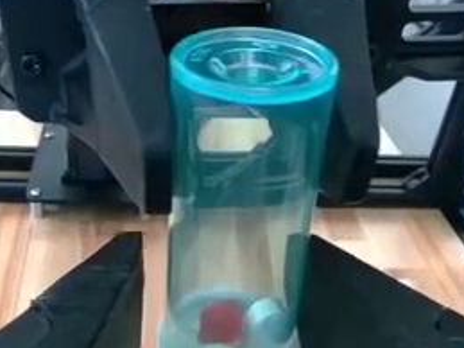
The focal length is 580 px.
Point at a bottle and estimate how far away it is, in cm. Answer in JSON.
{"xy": [251, 289], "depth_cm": 9.4}
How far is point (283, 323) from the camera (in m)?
0.098
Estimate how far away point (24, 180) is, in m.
0.577
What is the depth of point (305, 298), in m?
0.096
